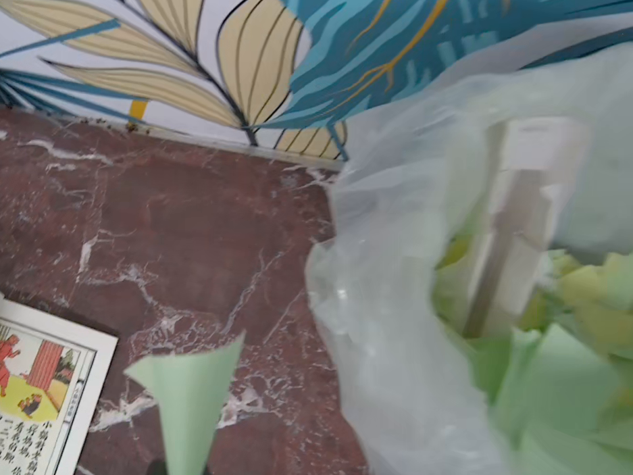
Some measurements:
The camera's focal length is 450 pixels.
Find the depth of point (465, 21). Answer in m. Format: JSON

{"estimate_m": 0.417}

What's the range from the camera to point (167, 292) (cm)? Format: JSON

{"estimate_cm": 46.8}

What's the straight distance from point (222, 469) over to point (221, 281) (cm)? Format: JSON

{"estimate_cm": 16.9}

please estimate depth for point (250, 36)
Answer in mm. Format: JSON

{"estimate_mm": 432}

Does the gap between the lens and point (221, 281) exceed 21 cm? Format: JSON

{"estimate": true}

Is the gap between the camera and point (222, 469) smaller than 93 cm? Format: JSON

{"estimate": true}

